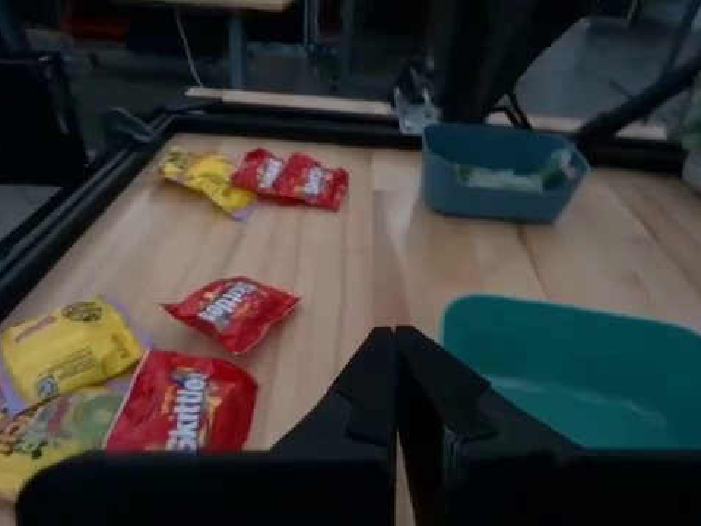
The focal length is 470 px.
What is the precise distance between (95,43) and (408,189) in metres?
3.311

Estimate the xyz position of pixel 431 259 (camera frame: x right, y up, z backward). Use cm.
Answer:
(6.9, 0.3, -40.6)

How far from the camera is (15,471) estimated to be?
8.65 inches

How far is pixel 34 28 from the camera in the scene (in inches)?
121.14

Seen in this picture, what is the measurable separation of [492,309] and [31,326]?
0.280 meters

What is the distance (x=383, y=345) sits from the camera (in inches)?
3.69

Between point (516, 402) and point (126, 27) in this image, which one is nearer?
point (516, 402)

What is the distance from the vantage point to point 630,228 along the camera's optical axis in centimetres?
47.9

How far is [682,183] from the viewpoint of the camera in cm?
58.1

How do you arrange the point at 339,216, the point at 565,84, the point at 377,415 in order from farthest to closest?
1. the point at 565,84
2. the point at 339,216
3. the point at 377,415

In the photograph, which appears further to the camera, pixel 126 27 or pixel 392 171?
pixel 126 27

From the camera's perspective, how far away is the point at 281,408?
0.272 m

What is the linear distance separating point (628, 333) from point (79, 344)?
1.051 ft

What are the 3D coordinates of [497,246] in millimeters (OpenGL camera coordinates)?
(133, 15, -431)

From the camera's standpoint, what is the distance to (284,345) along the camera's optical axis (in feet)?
1.024

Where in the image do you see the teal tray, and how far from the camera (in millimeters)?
[603,382], 285 millimeters

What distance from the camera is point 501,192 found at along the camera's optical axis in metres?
0.443
